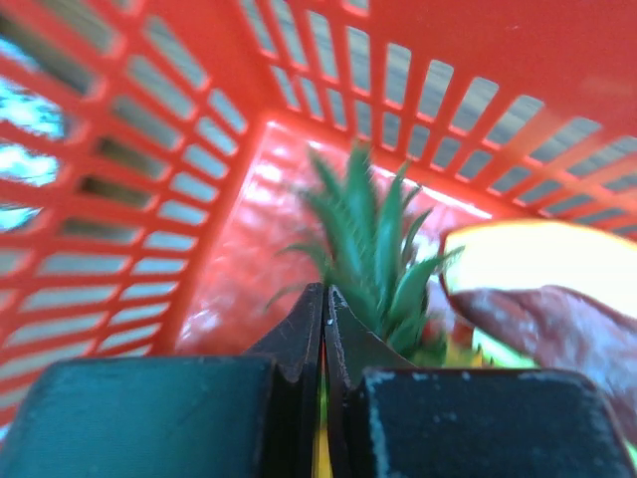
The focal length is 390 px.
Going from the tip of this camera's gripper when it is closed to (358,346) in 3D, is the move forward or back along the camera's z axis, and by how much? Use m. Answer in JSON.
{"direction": "back", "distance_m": 0.063}

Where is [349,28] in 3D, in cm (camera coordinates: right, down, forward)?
(0.8, -7.2, 12.8)

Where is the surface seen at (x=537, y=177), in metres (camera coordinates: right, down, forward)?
(0.091, -0.029, 0.167)

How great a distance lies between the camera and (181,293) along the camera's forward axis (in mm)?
234

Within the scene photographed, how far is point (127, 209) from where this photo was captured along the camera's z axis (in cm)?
16.1

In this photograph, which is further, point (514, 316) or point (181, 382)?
point (514, 316)

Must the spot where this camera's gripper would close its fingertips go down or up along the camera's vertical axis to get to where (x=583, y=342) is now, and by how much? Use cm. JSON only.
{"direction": "down", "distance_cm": 2.6}

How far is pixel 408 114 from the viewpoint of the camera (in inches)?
6.49

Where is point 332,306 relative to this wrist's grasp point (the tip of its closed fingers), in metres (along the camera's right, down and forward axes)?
(0.003, 0.000, -0.033)

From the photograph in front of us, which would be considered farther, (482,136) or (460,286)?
(460,286)

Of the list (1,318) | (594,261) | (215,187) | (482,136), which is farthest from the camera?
(215,187)

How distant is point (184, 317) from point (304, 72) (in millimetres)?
160

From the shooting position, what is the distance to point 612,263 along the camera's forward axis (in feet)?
0.583

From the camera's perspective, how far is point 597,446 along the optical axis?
0.096 feet

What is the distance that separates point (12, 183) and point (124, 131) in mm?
41

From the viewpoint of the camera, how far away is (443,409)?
1.22 inches

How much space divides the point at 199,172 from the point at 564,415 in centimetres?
19.2

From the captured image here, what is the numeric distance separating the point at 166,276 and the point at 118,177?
0.249 feet

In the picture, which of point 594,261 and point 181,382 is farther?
point 594,261

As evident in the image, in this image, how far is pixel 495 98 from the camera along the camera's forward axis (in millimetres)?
128

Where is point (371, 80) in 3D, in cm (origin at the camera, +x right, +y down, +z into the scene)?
(1.8, -6.4, 15.2)

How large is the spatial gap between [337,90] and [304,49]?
0.028m

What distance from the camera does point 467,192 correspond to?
0.214 metres

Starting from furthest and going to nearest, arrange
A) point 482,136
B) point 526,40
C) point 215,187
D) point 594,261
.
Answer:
point 215,187
point 594,261
point 482,136
point 526,40

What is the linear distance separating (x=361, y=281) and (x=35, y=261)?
0.389 ft

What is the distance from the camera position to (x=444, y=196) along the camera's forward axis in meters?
0.219

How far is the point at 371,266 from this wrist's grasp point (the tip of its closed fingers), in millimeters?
26
